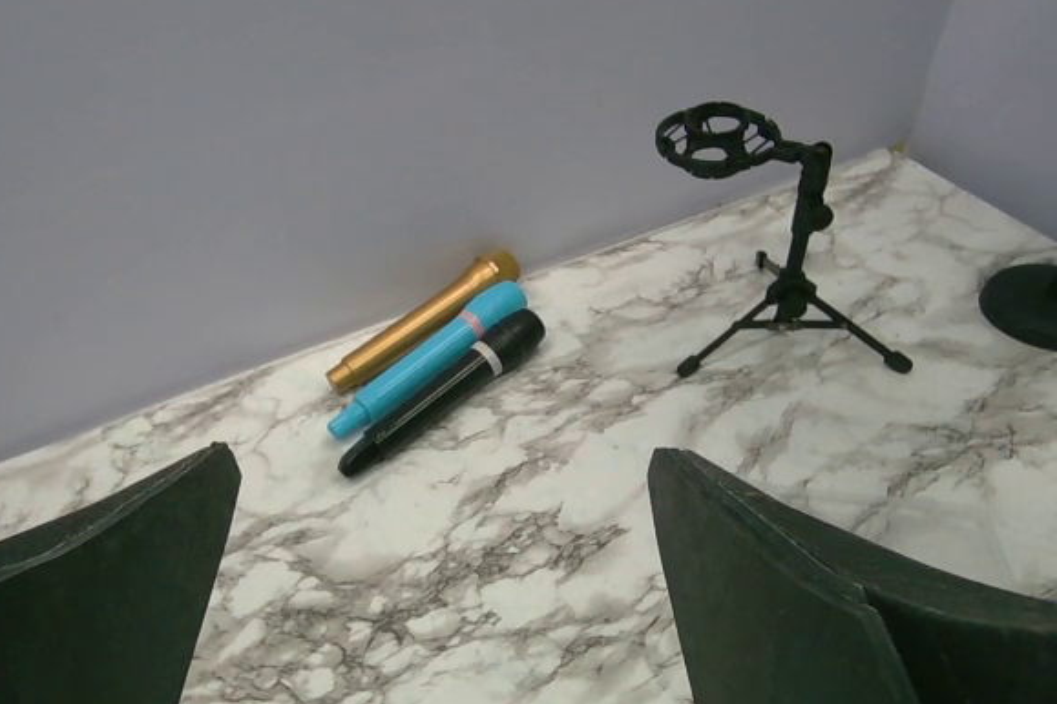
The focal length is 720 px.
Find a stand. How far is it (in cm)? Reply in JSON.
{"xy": [714, 141], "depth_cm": 58.9}
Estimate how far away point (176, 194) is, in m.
0.604
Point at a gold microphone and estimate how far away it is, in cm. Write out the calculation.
Position in the image: (491, 269)
Endpoints: (331, 382), (513, 257)
Size in the image = √((513 - 331)² + (382 - 257)²) = 221 px
Physical size ≈ 22.9 cm
Depth = focal length × physical size / size in the image = 720 × 22.9 / 221 = 74.6 cm
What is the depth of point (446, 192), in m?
0.699
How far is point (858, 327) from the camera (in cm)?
63.9
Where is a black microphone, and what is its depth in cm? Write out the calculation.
Position in the image: (512, 341)
Endpoints: (349, 476), (538, 318)
Size in the image = √((538 - 349)² + (476 - 318)²) = 246 px
Physical size ≈ 23.0 cm
Depth = focal length × physical size / size in the image = 720 × 23.0 / 246 = 67.3 cm
